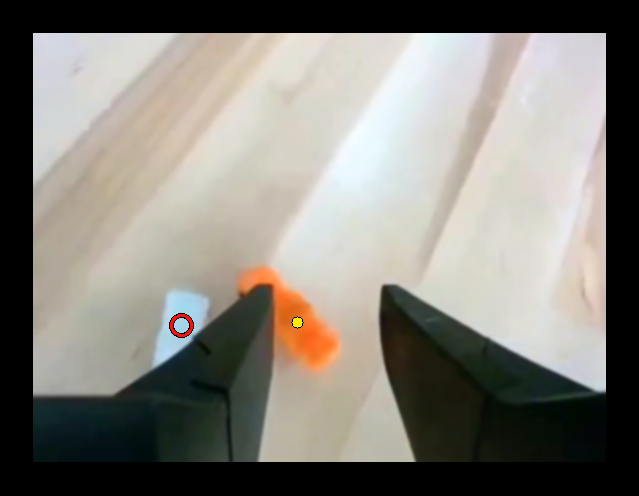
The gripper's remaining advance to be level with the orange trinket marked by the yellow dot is 1.3 centimeters.
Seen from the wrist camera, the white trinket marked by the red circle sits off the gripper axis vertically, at 0.5 centimeters down.
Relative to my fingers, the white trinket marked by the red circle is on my left.
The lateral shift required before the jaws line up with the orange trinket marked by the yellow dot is 1.0 centimeters to the left.
